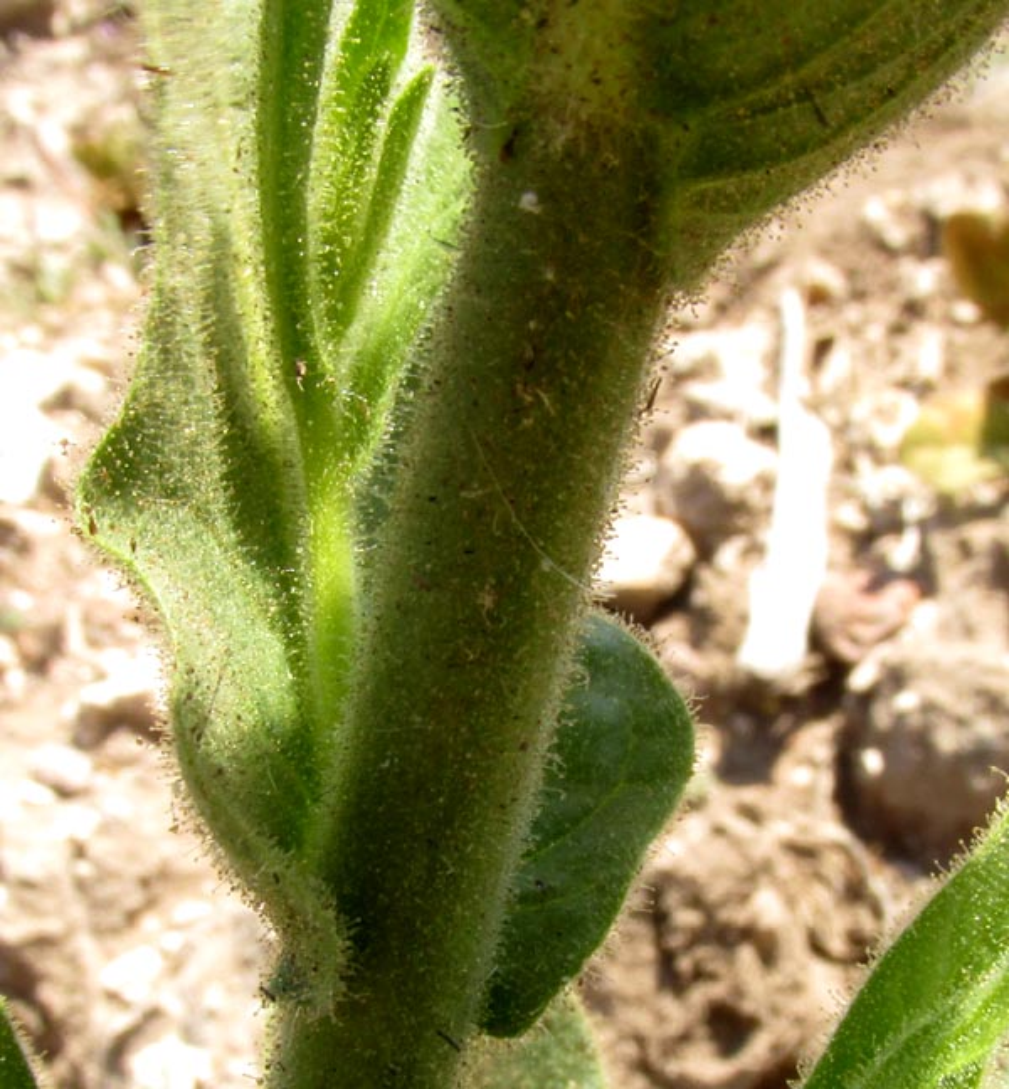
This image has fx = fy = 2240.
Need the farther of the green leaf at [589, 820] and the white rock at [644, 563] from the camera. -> The white rock.
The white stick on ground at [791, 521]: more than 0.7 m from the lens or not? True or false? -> False.
